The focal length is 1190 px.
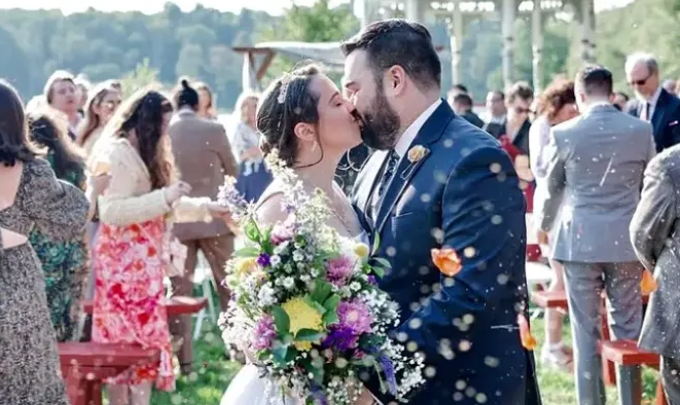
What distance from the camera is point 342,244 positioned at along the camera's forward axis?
327 cm

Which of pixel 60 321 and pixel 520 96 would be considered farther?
pixel 520 96

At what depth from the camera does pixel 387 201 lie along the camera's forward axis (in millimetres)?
3538

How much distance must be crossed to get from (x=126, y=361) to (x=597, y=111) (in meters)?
3.34

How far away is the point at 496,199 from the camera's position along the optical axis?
3.29 metres

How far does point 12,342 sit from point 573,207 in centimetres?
363

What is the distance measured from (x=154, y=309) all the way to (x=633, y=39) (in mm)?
59316

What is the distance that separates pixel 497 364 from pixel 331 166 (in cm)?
125

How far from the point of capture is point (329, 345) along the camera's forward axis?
3227 mm

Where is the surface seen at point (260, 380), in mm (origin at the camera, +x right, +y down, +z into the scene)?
(-242, 546, 3696)

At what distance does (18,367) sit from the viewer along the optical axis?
18.6 feet

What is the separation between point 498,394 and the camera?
3407 millimetres

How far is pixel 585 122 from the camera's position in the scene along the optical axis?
7605 millimetres

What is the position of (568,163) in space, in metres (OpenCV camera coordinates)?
(1.48, -0.25, 7.70)

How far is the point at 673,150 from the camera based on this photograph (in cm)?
511

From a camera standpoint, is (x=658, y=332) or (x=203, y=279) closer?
(x=658, y=332)

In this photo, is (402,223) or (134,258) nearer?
(402,223)

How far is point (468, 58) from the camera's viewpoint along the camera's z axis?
2803 cm

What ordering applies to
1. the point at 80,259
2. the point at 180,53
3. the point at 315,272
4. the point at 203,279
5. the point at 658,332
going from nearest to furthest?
1. the point at 315,272
2. the point at 658,332
3. the point at 80,259
4. the point at 203,279
5. the point at 180,53

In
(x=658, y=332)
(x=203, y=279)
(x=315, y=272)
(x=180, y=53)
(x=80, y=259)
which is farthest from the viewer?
(x=180, y=53)

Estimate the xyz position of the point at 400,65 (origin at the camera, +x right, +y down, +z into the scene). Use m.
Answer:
(0.18, -0.41, 3.52)

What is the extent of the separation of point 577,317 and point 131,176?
300 centimetres

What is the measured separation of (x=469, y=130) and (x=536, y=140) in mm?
8097
